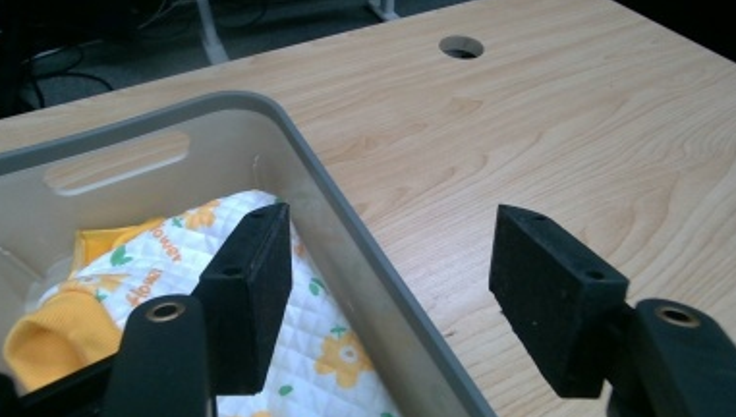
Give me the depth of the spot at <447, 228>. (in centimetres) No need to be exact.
around 31cm
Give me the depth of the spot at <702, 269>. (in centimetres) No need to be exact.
around 30cm
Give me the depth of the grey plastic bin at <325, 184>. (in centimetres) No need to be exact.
around 21cm
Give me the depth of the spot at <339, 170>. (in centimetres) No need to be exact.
around 34cm
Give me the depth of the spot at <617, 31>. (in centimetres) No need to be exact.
around 50cm
